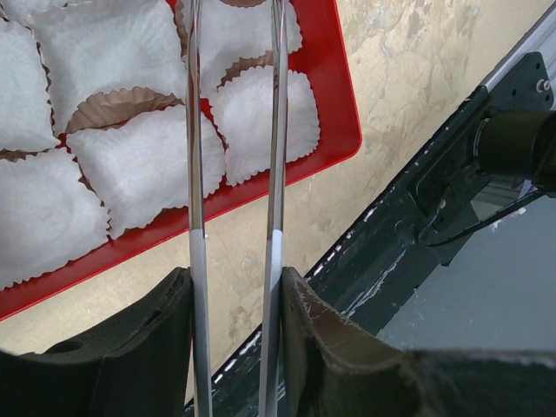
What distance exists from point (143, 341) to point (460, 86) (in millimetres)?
382

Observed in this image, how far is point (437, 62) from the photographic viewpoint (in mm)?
344

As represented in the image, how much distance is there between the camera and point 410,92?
33.8 centimetres

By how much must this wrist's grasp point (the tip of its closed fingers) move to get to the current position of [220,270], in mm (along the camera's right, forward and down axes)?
(-30, 144, 22)

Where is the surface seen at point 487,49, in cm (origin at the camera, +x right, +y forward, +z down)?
(20.2, 37.0, -15.3)

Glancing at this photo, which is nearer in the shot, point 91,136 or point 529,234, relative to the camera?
point 91,136

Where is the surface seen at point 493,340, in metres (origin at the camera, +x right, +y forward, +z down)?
(0.272, 0.484, 0.168)

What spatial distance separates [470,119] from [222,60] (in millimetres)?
257

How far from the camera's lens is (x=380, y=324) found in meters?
0.380

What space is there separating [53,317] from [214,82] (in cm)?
18.8

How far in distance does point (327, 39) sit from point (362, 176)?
0.448 ft

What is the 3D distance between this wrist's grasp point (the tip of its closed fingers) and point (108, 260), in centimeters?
10.5

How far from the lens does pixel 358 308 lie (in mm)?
362

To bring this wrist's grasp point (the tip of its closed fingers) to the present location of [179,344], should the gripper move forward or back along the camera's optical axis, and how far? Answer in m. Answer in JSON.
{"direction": "back", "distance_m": 0.043}

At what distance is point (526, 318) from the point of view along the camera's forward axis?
510 mm

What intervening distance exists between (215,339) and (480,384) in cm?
29.5

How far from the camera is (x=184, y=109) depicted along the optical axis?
0.231 m

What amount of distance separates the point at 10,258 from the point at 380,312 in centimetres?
31.7

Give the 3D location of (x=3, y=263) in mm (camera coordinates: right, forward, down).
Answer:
(-163, 211, 33)

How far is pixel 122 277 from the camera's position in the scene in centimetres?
25.6

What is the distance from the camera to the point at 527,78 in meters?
0.391

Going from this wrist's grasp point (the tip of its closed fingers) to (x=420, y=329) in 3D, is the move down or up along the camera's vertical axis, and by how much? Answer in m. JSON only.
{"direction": "down", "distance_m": 0.105}

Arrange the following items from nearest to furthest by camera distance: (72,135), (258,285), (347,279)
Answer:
(72,135)
(258,285)
(347,279)

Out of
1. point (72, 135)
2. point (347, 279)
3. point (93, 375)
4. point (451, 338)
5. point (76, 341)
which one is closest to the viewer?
point (93, 375)

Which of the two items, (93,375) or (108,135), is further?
(108,135)

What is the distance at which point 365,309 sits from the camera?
0.367m

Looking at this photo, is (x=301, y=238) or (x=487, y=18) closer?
(x=301, y=238)
